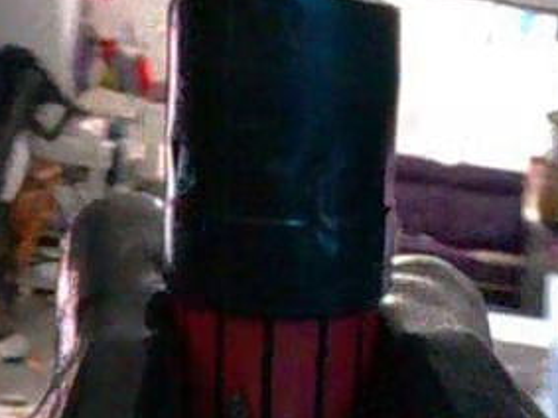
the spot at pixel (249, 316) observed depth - 7.4 cm
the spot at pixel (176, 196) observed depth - 7.7 cm
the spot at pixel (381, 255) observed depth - 7.9 cm
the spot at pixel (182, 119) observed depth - 7.6 cm
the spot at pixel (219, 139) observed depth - 7.2 cm
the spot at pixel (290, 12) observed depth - 6.8 cm
